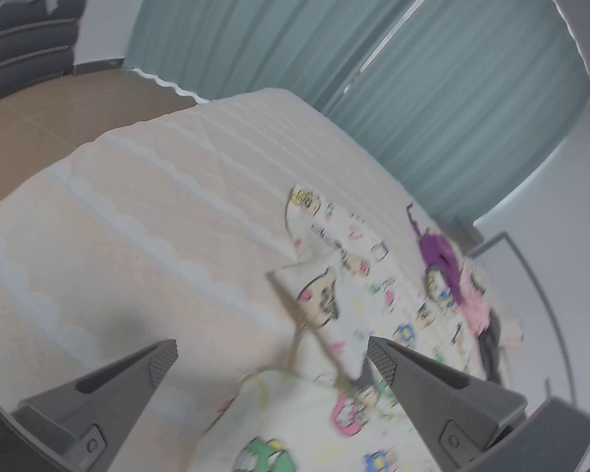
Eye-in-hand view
More than 5 centimetres between the camera and pixel [127, 288]? Write 1 for yes and 0 for no. -> 1
From the camera's point of view, is pixel [215, 219] or pixel [164, 321] farther away? -> Pixel [215, 219]
Work out how far pixel [278, 157] is from the camera's viewpoint. (Unit: cm) -> ~32.5 centimetres
Estimate, in the real 3D scene, the distance from pixel [126, 89] to pixel [127, 288]. (Unit: cm) -> ~163.7 centimetres
Pixel [126, 89] or pixel [260, 257], which one's closer? -> Pixel [260, 257]
Can you tell how far pixel [408, 95] is from the camera? (Unit: cm) -> ~110.8 centimetres
